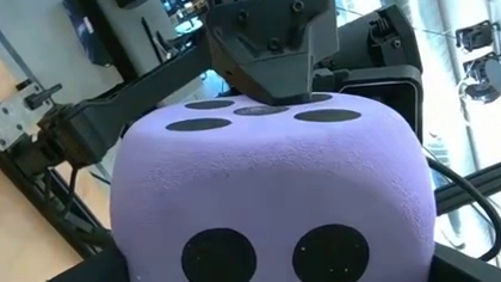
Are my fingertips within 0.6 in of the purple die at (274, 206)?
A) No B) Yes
A) No
